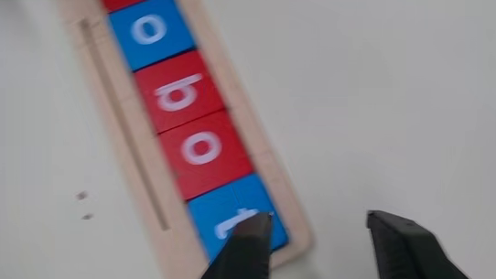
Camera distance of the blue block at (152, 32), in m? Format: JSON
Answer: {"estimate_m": 0.169}
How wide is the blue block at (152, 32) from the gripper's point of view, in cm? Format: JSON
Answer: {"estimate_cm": 3.2}
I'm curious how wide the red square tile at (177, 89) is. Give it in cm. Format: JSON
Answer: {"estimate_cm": 3.2}
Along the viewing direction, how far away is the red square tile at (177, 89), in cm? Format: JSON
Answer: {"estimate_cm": 16.5}
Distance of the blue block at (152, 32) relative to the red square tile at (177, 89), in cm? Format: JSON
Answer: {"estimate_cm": 3.1}
